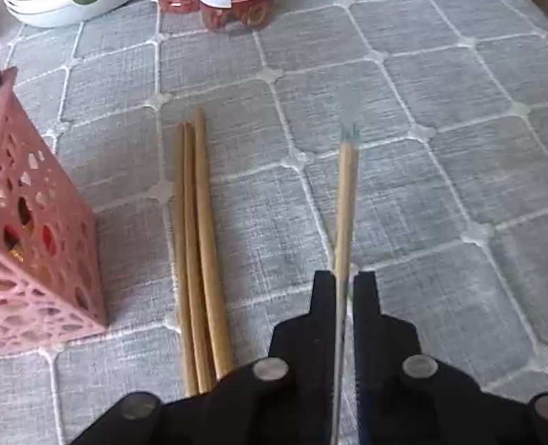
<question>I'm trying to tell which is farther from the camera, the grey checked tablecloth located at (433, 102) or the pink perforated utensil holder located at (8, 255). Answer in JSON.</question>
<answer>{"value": "grey checked tablecloth"}</answer>
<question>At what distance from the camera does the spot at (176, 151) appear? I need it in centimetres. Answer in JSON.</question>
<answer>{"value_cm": 22.9}</answer>
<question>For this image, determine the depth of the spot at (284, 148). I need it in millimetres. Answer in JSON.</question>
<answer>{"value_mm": 226}</answer>
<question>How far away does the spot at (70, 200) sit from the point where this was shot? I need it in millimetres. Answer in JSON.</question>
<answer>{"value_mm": 184}</answer>
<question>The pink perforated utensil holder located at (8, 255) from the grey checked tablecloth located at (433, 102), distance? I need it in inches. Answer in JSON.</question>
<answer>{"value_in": 9.0}</answer>
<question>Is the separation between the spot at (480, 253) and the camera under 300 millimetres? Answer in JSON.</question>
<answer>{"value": true}</answer>
